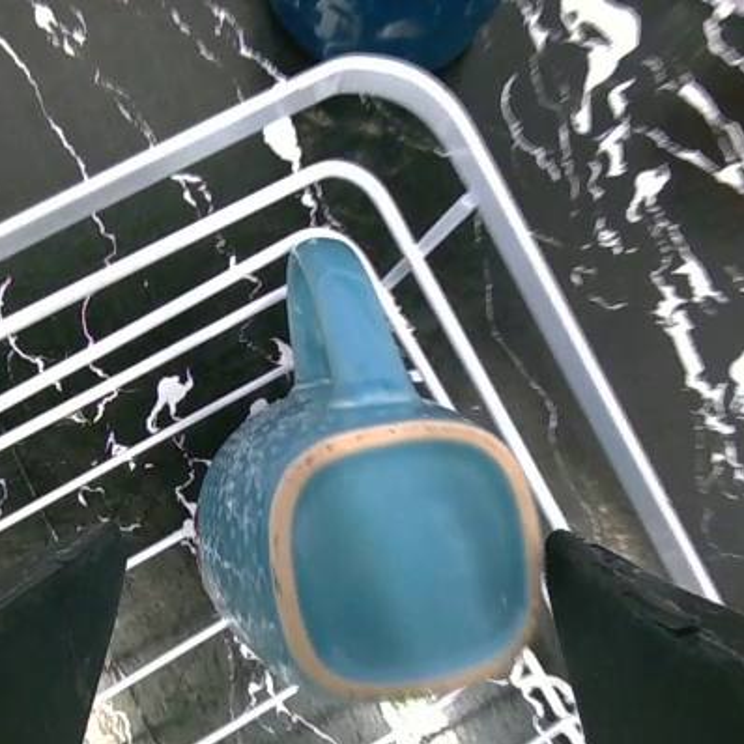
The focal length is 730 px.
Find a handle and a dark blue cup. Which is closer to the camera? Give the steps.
Handle: at (346, 350), depth ≈ 15.4 cm
Dark blue cup: at (429, 32), depth ≈ 22.6 cm
Depths: 15.4 < 22.6
Answer: handle
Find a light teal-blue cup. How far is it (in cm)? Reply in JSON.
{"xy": [371, 541], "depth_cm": 12.9}
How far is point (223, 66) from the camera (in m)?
0.248
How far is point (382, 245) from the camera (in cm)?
25.6
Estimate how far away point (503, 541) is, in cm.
13.3
